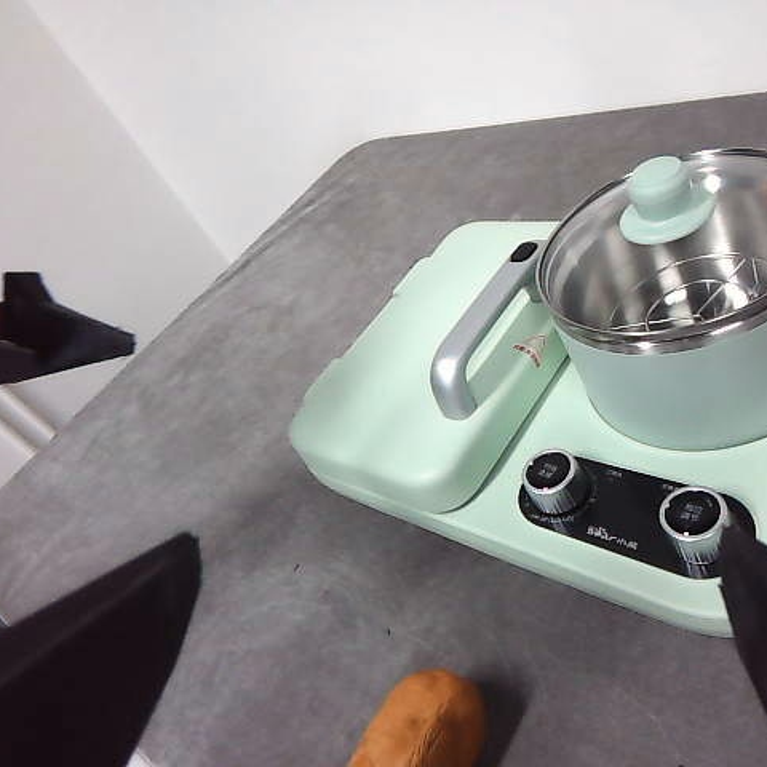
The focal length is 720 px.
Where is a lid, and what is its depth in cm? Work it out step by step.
Pixel: (689, 251)
Edges: (655, 159), (720, 334)
Size in pixels = √((720 − 655)² + (334 − 159)²) = 187 px
Actual size ≈ 9.7 cm
Distance = focal length × actual size ÷ size in pixels = 720 × 9.7 ÷ 187 = 37.3 cm
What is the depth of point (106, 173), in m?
1.46
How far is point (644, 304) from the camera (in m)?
0.44
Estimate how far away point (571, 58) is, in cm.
84.0
